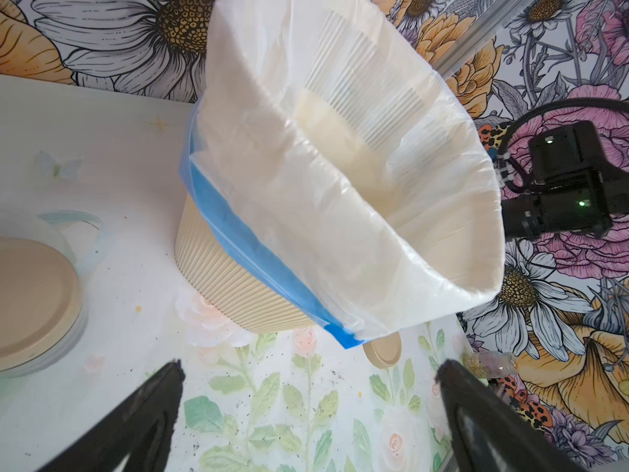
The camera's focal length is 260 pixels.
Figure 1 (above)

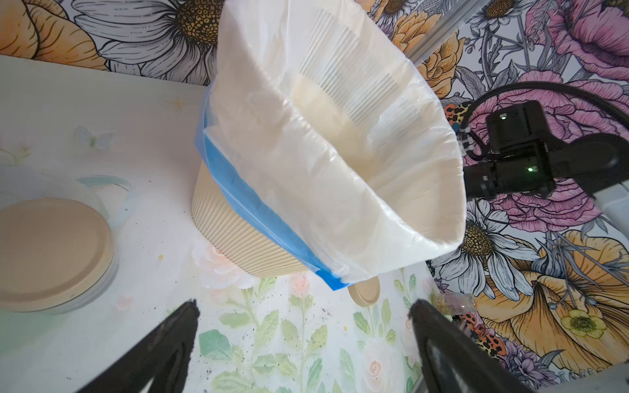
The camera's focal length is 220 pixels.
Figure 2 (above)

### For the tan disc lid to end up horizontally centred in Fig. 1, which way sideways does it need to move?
Right

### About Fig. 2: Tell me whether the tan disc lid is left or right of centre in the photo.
Left

